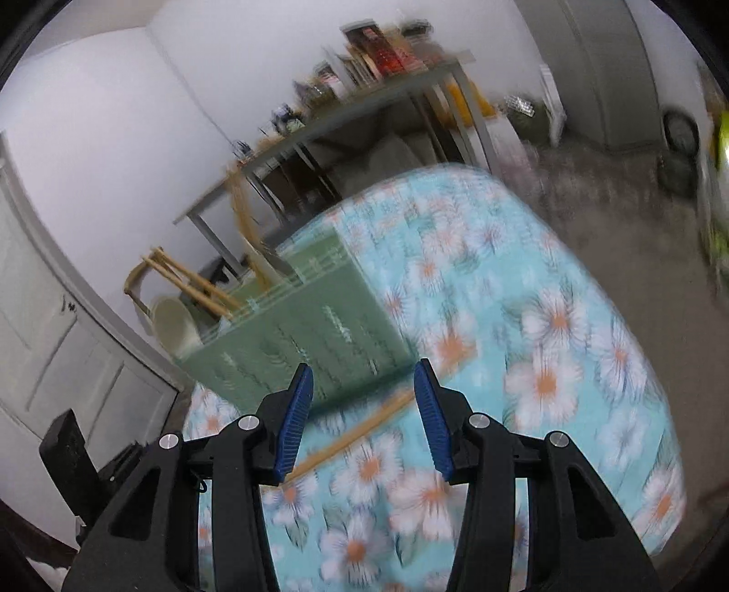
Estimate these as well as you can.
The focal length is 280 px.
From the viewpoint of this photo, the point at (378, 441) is 21.5 centimeters away.
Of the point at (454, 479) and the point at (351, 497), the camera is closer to the point at (454, 479).
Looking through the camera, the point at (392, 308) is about 31.6 centimeters away.
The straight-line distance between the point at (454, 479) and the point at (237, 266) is 127.3 centimeters.
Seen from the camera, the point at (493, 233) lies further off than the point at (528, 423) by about 14.7 centimeters.
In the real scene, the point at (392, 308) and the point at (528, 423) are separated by 19.4 centimeters, point to point.
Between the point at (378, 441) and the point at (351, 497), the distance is 5.5 centimeters.
